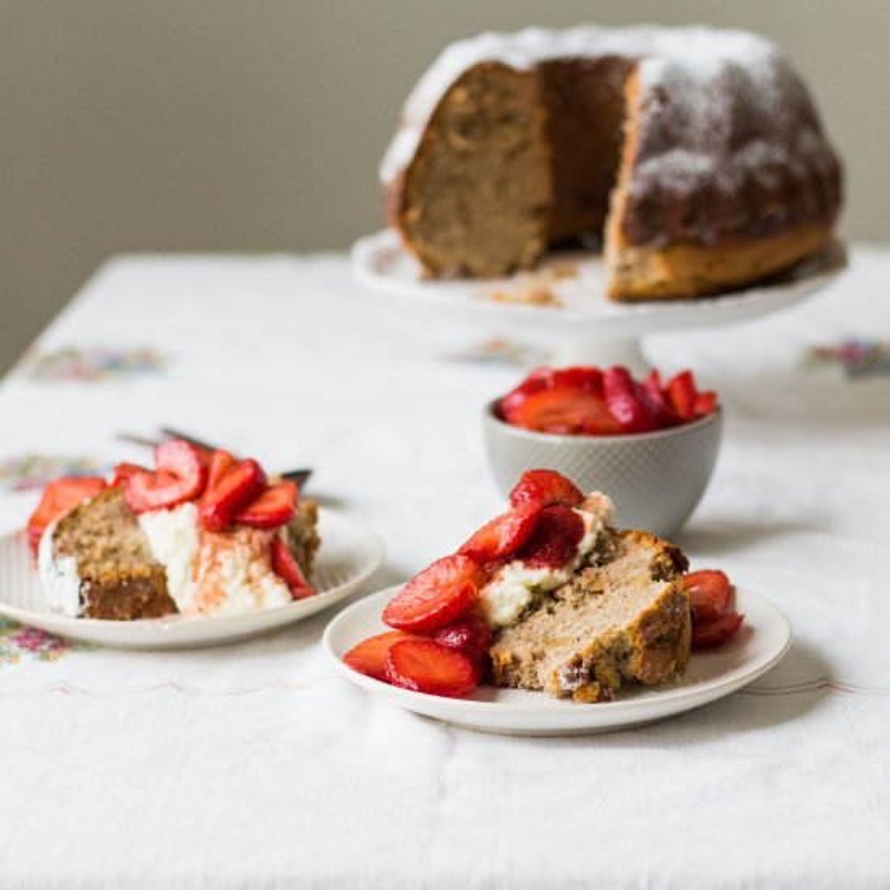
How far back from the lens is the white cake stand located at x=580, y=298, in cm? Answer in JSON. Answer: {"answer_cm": 128.7}
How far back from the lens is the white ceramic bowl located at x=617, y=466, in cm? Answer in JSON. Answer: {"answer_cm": 100.9}
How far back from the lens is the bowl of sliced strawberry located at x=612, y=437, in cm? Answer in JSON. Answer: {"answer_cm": 100.9}
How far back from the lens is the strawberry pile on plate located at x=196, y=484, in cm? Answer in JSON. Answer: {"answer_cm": 93.9}
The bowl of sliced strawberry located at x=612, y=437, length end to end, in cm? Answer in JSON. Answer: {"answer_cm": 10.6}
